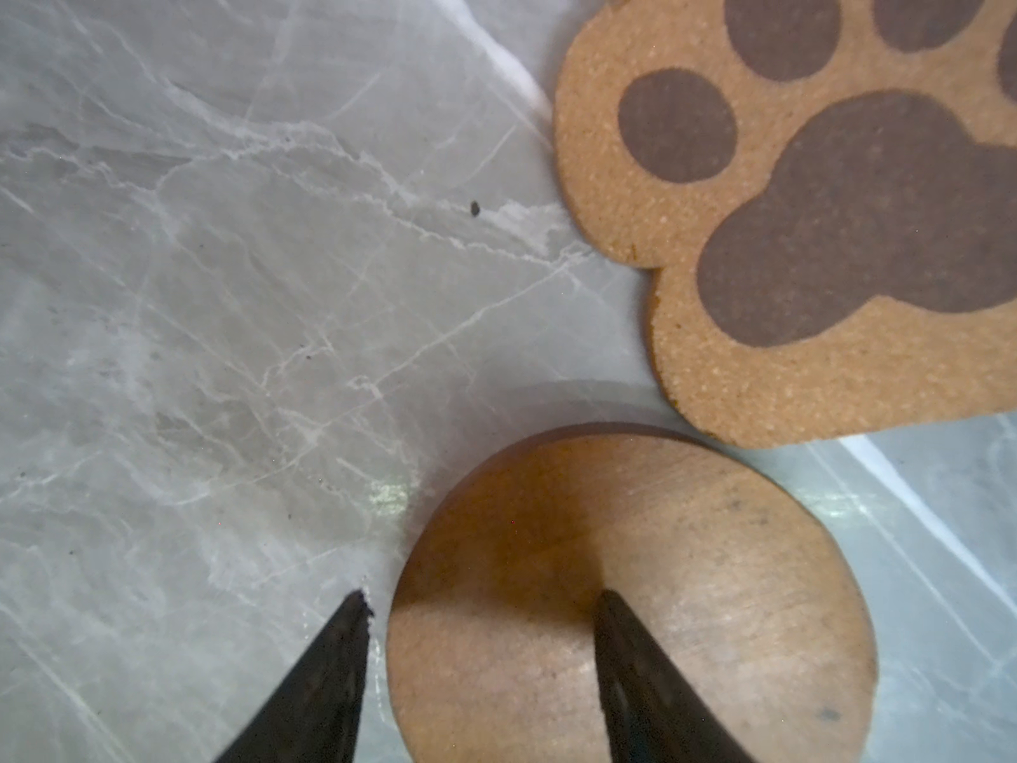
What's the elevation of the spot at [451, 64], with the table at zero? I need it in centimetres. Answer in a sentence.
Relative to the table, the height of the spot at [451, 64] is 0.0 cm.
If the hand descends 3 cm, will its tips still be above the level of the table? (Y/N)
N.
